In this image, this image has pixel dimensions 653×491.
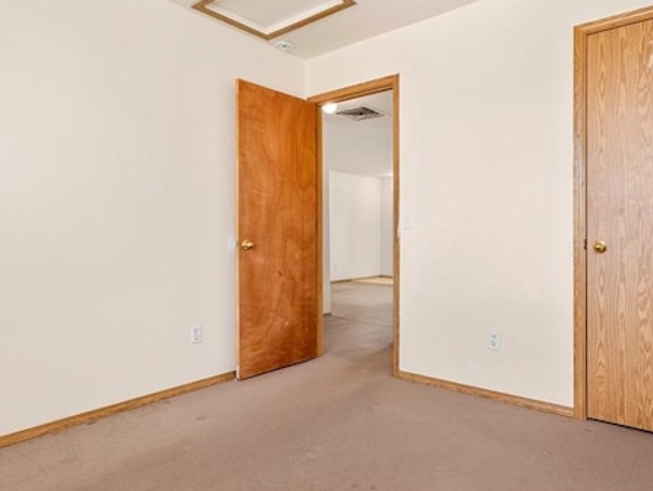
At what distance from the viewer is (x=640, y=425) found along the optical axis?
2274 mm

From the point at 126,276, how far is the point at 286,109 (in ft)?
5.61

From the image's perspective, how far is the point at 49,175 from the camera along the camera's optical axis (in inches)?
91.8

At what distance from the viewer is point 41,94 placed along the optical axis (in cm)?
230

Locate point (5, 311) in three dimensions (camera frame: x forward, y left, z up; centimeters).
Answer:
(220, 158, -32)

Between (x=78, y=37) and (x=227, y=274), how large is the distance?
5.56ft

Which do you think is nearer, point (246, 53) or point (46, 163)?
point (46, 163)

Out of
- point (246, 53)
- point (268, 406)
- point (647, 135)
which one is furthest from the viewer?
point (246, 53)

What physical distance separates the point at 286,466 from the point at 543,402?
1576mm

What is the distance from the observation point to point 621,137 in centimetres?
231

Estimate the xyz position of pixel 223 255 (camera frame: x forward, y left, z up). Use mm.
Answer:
(3168, 741, -73)

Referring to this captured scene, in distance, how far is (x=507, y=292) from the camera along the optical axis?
2.70m

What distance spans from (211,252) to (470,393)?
78.2 inches

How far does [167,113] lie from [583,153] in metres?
2.52

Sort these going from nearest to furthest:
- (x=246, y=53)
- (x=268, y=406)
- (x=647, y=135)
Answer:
(x=647, y=135)
(x=268, y=406)
(x=246, y=53)

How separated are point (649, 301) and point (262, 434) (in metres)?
2.12

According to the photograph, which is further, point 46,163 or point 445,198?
point 445,198

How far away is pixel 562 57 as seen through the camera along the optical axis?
2.47 metres

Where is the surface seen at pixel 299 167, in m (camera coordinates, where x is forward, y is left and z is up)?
(3.55, 0.22, 0.63)

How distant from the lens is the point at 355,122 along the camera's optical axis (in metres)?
5.66

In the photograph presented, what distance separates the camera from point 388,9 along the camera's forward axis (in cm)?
289

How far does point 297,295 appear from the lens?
139 inches

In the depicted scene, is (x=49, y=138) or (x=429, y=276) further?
(x=429, y=276)
